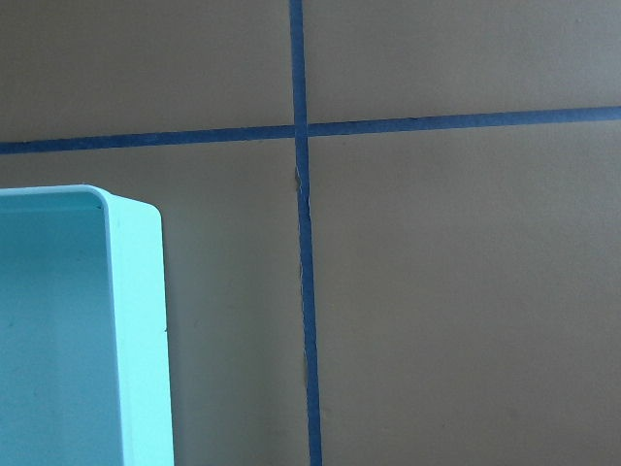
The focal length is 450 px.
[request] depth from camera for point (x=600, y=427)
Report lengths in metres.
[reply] 0.364
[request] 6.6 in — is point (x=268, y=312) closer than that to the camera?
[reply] no
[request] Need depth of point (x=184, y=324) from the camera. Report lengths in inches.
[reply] 14.7
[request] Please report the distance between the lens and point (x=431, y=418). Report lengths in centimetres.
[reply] 36.9
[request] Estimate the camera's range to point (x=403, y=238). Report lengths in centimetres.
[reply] 36.5
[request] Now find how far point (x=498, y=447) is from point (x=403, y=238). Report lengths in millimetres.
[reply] 189
